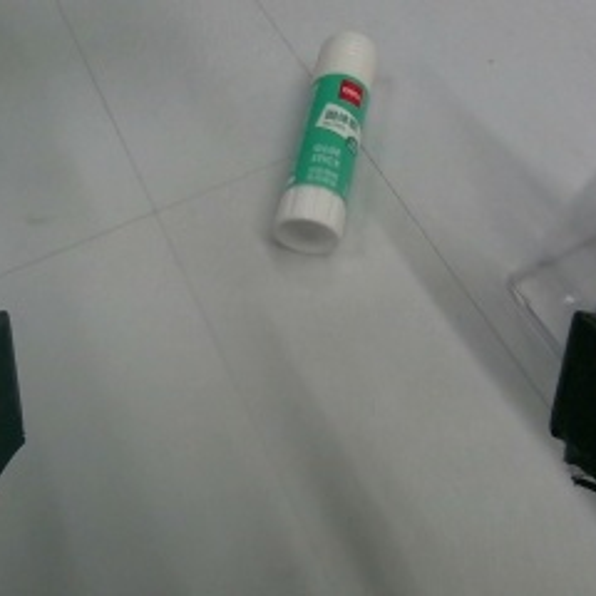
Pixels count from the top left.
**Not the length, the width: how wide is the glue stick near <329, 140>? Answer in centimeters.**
Around 2.3 centimeters across.

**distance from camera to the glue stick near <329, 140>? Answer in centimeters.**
20.3 centimeters.

